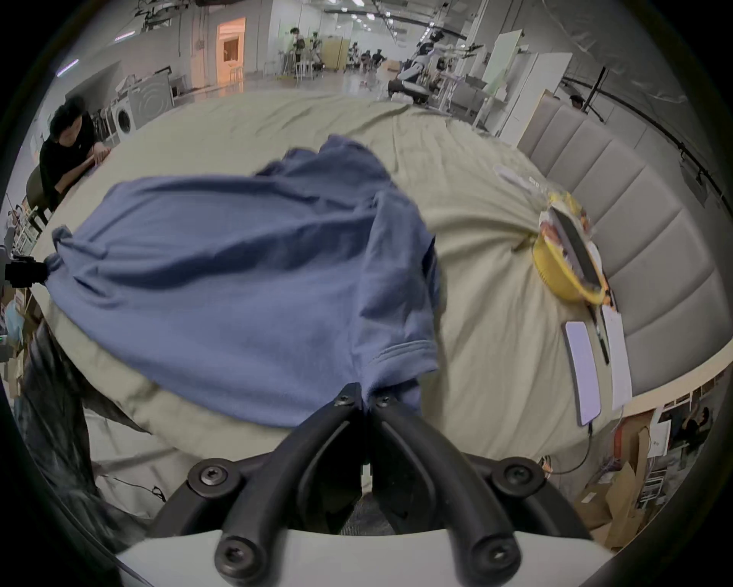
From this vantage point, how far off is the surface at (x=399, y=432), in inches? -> Close to 2.6 in.
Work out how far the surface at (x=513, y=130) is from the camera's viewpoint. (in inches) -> It's about 72.8 in away.
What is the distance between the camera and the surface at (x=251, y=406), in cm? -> The camera is 13.5 cm from the surface at (x=251, y=406).
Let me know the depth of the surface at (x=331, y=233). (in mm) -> I'd say 205 mm.
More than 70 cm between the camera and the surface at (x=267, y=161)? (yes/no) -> no
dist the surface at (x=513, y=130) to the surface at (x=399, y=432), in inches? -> It's about 133.0 in.
